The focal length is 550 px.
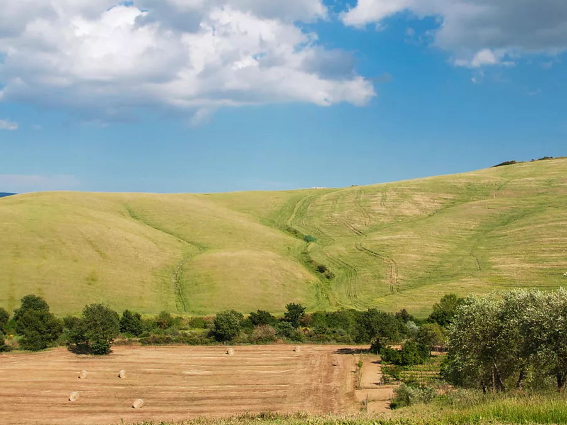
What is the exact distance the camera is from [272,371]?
61.7 meters

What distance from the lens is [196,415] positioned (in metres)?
43.2

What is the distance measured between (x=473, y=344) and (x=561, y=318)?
24.3 ft

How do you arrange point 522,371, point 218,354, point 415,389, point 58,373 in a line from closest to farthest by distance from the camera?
point 522,371 < point 415,389 < point 58,373 < point 218,354

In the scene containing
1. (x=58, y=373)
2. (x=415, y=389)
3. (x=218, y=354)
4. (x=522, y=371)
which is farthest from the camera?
(x=218, y=354)

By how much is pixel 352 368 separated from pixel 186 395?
21011 millimetres

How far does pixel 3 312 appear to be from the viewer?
80.9 m

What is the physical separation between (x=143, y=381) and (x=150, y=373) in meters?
3.49

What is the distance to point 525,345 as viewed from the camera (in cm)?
3718

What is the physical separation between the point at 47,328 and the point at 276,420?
6190 centimetres

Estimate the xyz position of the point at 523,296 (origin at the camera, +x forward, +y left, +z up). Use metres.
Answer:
(38.71, -16.81, -5.85)

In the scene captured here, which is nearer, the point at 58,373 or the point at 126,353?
the point at 58,373

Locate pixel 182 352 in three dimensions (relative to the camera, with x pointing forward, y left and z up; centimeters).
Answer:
(7267, 1302, -1808)

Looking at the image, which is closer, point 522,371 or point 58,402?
point 522,371

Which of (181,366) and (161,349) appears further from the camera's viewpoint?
(161,349)

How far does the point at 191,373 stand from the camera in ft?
197

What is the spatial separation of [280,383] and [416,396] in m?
17.3

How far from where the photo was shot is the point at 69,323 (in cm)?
8001

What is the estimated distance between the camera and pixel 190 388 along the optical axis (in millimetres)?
53821

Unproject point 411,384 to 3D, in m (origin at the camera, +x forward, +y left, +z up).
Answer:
(52.14, -11.96, -15.96)

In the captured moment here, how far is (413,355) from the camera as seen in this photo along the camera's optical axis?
67.3 m

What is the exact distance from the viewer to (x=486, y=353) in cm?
4035

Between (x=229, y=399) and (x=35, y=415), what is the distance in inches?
610
